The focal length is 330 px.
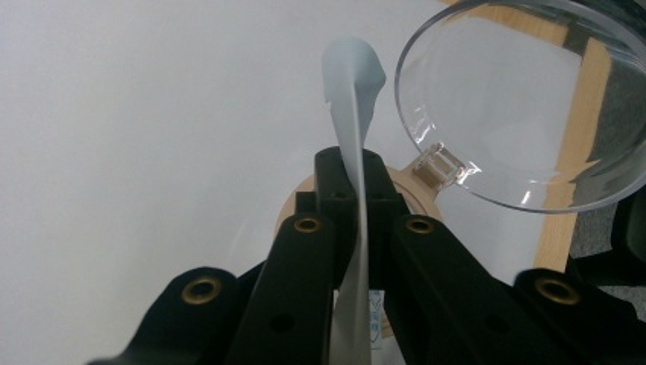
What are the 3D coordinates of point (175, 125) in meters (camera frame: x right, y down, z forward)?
(-0.114, -0.044, 0.256)

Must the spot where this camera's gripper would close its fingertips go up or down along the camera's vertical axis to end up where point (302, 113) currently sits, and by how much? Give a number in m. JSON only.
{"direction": "up", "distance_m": 0.057}

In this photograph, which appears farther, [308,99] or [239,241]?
[308,99]

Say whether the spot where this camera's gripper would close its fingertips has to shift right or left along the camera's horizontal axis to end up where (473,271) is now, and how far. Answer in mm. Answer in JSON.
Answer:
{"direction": "right", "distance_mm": 19}

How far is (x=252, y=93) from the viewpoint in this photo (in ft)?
0.868

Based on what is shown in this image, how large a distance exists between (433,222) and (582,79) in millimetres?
297

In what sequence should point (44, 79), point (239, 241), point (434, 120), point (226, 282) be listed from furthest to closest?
1. point (44, 79)
2. point (239, 241)
3. point (434, 120)
4. point (226, 282)

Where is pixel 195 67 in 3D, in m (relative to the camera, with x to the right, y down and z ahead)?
(-0.103, -0.093, 0.267)

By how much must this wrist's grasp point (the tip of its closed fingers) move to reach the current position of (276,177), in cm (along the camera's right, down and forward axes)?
(-4.5, -0.6, 13.9)

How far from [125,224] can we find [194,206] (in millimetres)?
50

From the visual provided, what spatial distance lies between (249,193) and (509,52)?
9.80 inches

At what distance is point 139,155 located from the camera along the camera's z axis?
24.9 cm

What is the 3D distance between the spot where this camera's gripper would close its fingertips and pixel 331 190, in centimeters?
2.1

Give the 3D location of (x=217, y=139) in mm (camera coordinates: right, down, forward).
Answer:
(-82, -34, 255)

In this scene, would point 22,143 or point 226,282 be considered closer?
point 226,282

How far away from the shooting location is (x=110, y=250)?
0.233 meters

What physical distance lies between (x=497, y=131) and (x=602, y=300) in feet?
0.758

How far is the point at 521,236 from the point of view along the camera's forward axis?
0.249m

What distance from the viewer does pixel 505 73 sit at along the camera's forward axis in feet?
0.909

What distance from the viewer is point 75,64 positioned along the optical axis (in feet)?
0.863

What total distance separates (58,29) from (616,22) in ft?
1.166

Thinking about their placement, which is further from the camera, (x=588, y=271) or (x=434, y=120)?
(x=588, y=271)

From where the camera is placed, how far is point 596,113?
274 mm

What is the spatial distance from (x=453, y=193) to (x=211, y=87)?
0.208m

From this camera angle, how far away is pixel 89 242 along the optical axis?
23.3cm

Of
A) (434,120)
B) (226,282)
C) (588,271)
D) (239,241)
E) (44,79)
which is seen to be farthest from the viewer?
(588,271)

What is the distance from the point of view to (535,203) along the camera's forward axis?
12.1 cm
